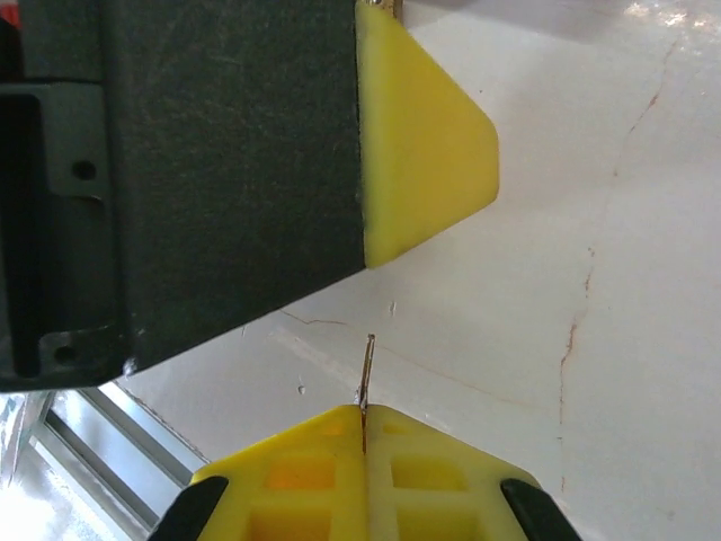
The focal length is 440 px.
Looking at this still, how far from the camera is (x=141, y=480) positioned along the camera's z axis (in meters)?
0.207

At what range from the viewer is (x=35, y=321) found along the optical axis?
0.062 m

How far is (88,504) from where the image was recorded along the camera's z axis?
22.0cm

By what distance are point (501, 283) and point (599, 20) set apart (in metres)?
0.088

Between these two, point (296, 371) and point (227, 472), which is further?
point (296, 371)

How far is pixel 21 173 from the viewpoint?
0.199 ft

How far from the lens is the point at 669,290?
12.6 cm

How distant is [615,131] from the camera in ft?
0.439

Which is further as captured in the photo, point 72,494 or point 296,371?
point 72,494

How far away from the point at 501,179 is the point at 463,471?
0.106 metres

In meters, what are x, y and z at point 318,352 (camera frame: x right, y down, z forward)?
(-0.015, 0.032, 0.172)

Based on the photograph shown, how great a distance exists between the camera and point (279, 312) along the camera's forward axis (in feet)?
0.591

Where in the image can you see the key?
[366,365]

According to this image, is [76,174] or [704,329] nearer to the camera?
[76,174]

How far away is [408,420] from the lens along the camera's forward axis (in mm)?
83

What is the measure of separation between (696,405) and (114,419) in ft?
0.783

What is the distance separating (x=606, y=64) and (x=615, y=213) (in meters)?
0.047

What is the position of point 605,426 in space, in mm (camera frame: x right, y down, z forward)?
(75, 47, 131)
